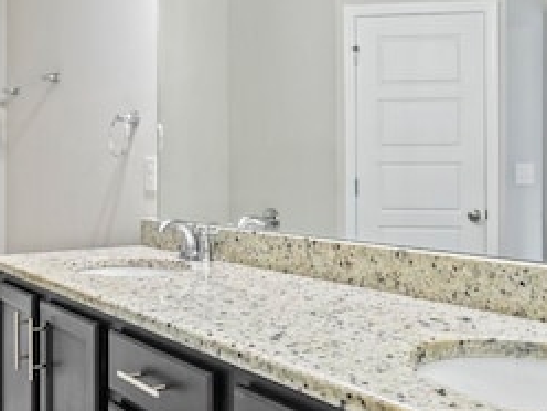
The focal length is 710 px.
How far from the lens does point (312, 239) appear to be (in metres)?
1.81

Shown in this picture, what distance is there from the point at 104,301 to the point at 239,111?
34.7 inches

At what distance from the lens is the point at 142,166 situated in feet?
8.38

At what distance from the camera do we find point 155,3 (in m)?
2.45

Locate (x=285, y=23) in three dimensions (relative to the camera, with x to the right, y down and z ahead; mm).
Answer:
(31, -497, 1915)

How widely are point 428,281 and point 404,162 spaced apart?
276 mm

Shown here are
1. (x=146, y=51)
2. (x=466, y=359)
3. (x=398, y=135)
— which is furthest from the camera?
(x=146, y=51)

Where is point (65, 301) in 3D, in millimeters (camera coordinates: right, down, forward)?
(-490, 224, 1656)

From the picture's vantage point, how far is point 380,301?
1.42 metres

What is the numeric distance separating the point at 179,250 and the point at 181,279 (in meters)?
0.49

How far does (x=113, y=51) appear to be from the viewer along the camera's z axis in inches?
108

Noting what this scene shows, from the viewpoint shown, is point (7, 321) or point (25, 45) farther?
point (25, 45)

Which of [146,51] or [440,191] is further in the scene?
[146,51]

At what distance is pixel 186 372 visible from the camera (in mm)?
1169

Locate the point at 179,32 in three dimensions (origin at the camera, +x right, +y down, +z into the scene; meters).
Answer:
(-0.31, -0.58, 2.34)

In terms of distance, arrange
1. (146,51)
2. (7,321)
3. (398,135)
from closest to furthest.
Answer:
(398,135)
(7,321)
(146,51)

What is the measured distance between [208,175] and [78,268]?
53cm

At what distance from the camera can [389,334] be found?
112 centimetres

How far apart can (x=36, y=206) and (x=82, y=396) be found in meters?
2.12

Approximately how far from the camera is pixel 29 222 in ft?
11.7

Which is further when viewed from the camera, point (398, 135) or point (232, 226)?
point (232, 226)

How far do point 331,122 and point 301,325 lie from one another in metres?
0.72

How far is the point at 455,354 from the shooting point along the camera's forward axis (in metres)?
1.08
